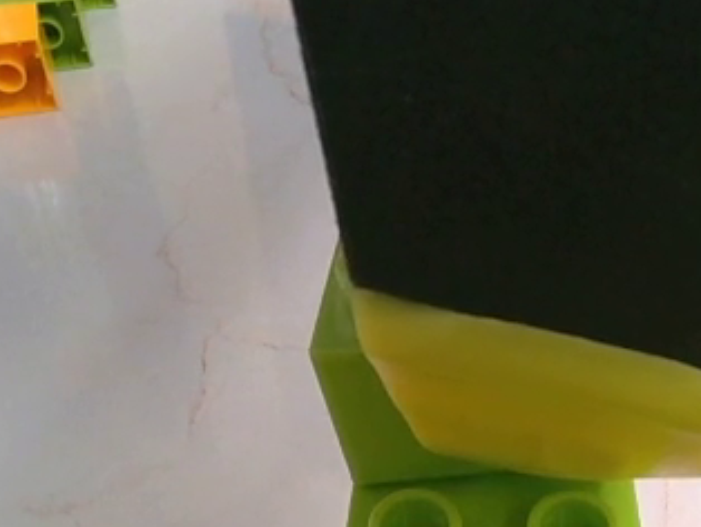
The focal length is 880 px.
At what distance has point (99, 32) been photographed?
0.458 meters

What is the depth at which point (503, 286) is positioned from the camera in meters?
0.051

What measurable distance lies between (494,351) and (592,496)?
0.041m

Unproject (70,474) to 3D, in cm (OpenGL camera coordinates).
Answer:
(-7.2, -5.5, -23.6)

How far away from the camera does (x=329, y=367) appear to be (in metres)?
0.086

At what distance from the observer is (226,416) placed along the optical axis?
249 mm

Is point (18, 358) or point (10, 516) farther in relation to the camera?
point (18, 358)

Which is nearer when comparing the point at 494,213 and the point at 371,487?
the point at 494,213

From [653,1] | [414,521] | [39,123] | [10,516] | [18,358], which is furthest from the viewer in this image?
[39,123]

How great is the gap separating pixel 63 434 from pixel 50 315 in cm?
5.2

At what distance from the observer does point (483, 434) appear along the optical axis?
0.066 meters

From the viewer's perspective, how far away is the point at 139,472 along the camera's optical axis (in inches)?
9.25

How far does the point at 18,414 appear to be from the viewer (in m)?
0.254

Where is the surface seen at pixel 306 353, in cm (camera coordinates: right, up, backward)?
(-1.2, -2.7, -26.8)

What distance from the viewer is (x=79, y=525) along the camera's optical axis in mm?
222

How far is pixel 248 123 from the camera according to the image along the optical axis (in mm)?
382

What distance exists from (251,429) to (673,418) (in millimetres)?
199

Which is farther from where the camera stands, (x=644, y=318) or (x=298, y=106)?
(x=298, y=106)

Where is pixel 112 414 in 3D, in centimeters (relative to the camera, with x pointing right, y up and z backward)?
(-6.5, -4.2, -25.2)

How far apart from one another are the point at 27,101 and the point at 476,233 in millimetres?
376

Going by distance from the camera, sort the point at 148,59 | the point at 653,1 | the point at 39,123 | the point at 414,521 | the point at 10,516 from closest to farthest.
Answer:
the point at 653,1
the point at 414,521
the point at 10,516
the point at 39,123
the point at 148,59

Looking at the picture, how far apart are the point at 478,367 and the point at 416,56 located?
0.067 ft

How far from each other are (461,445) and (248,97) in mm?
346
